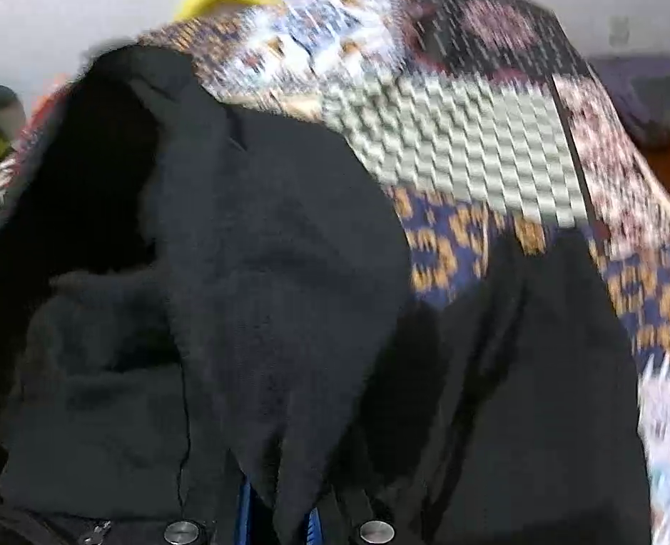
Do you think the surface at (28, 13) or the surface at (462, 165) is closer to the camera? The surface at (462, 165).
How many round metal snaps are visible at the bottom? There are two round metal snaps.
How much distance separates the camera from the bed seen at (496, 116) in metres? 0.40 m.
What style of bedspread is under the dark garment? Patchwork
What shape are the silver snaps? The silver snaps are round.
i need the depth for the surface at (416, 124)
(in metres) 0.39 m.
